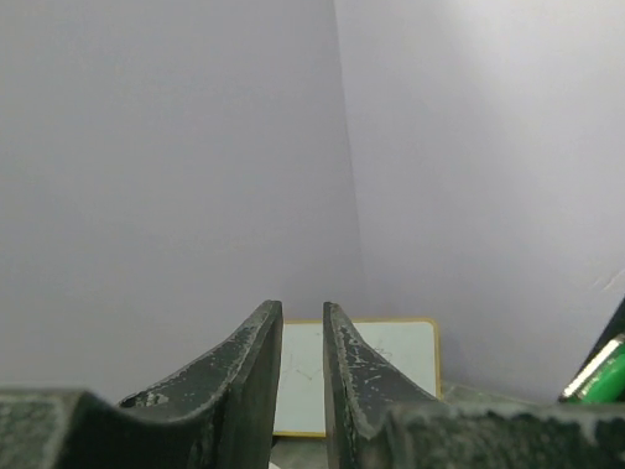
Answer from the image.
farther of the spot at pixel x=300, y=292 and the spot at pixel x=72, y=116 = The spot at pixel x=300, y=292.
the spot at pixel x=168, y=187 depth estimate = 708 mm.
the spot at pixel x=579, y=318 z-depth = 729 mm.
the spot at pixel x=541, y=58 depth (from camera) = 695 mm.
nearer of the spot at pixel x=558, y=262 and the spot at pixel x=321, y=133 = The spot at pixel x=558, y=262.
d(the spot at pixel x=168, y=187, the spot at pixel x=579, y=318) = 650 mm.
